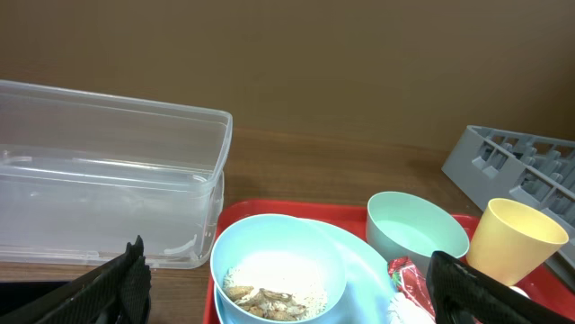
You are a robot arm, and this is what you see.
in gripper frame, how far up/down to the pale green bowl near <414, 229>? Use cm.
down: 19.0
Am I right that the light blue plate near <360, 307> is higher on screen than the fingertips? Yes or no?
no
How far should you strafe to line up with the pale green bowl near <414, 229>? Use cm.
right: 17.7
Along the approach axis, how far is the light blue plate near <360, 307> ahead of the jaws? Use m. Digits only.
0.123
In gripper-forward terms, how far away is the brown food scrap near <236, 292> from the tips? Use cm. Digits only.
10.9
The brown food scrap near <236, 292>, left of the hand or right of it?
left
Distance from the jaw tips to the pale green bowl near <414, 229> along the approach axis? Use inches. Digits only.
9.9
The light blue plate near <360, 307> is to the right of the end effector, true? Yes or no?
yes
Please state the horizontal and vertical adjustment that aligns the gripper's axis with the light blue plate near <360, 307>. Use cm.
right: 7.2, then down: 18.1
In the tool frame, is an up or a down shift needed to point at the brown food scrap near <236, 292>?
down
